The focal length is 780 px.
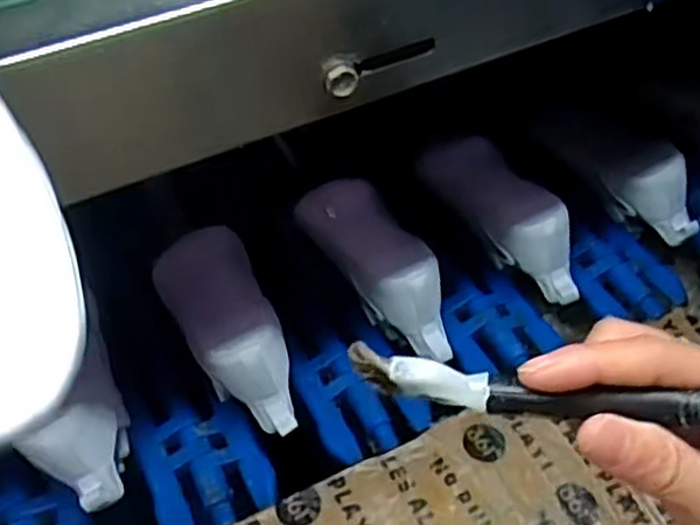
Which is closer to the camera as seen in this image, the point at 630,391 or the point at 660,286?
the point at 630,391

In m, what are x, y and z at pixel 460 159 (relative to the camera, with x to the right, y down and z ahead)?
(0.108, -0.101, 0.761)

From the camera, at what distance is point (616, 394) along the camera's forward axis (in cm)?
27.2

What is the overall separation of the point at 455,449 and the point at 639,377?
34.1 centimetres

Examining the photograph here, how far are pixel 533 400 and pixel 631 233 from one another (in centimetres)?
58.8

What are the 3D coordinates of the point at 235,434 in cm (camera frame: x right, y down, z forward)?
(-9.5, 14.3, 65.5)

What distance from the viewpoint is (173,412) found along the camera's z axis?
2.192 feet

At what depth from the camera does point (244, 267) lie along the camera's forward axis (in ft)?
2.318

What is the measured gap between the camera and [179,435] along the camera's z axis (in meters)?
0.653

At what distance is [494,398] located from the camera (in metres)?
0.282

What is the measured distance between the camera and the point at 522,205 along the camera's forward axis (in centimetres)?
69.4

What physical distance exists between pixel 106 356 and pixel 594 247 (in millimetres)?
476

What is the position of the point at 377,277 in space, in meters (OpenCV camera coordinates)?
(0.023, 0.012, 0.652)

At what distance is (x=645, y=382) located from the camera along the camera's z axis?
0.891ft

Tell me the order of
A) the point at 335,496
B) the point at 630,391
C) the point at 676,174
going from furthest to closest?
the point at 676,174 > the point at 335,496 > the point at 630,391

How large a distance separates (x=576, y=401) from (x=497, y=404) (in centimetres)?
2.8

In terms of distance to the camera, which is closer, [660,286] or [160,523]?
[160,523]

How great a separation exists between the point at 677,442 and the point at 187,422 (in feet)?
1.553

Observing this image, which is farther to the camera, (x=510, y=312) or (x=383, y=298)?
(x=510, y=312)

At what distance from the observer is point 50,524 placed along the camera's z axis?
617 millimetres

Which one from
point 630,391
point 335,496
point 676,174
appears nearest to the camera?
point 630,391

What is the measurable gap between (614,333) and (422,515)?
311mm

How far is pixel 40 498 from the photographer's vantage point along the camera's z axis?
631 millimetres
